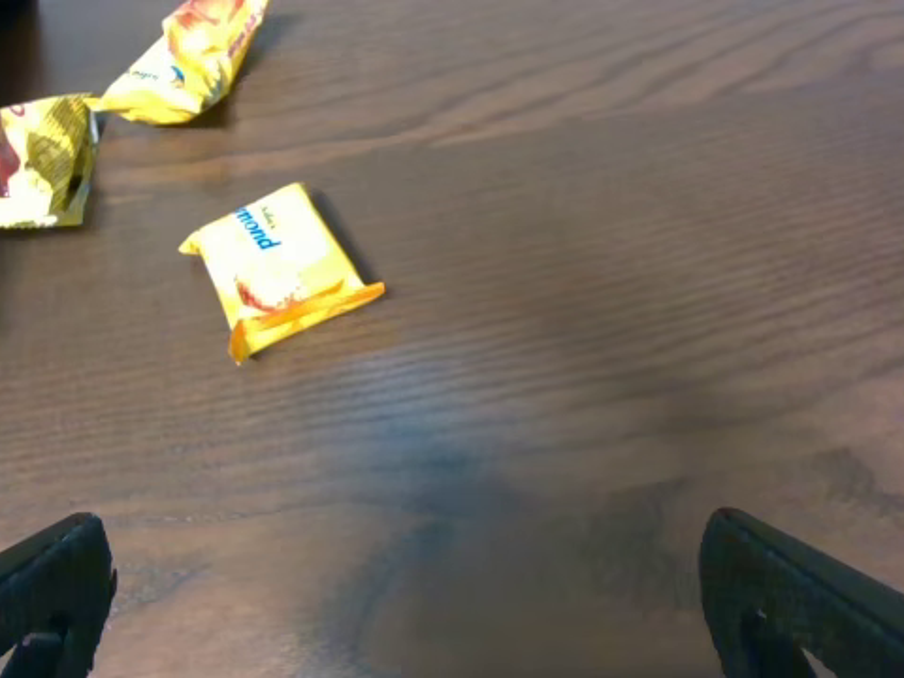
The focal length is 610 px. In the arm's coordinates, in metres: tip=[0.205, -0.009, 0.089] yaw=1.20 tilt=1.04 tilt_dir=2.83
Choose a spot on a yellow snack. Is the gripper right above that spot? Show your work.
Yellow snack: at (27, 189)
Where the gripper would land: (431, 653)
Error right in the picture ≈ -0.167 m
Error up in the picture ≈ 0.173 m
Picture right, in the arm's axes = (cos(yaw), sin(yaw)) = (cos(1.20), sin(1.20)) = (0.362, 0.932)
Picture up, in the arm's axes = (-sin(yaw), cos(yaw)) = (-0.932, 0.362)
Move = error right × picture right + error up × picture up = -0.167 × (0.362, 0.932) + 0.173 × (-0.932, 0.362) = (-0.222, -0.093) m
New position = tip + move = (0.205, -0.009) + (-0.222, -0.093) = (-0.017, -0.102) m
Length of the move = √((-0.222)² + (-0.093)²) = 0.241 m
Lined up (within 0.02 m)? 0.241 ≥ 0.02, so no
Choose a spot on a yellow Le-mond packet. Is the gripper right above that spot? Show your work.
Yellow Le-mond packet: at (281, 272)
Where the gripper would land: (431, 653)
Error right in the picture ≈ -0.052 m
Error up in the picture ≈ 0.125 m
Picture right, in the arm's axes = (cos(yaw), sin(yaw)) = (cos(1.20), sin(1.20)) = (0.362, 0.932)
Picture up, in the arm's axes = (-sin(yaw), cos(yaw)) = (-0.932, 0.362)
Move = error right × picture right + error up × picture up = -0.052 × (0.362, 0.932) + 0.125 × (-0.932, 0.362) = (-0.135, -0.003) m
New position = tip + move = (0.205, -0.009) + (-0.135, -0.003) = (0.070, -0.012) m
Length of the move = √((-0.135)² + (-0.003)²) = 0.135 m
Lined up (within 0.02 m)? 0.135 ≥ 0.02, so no
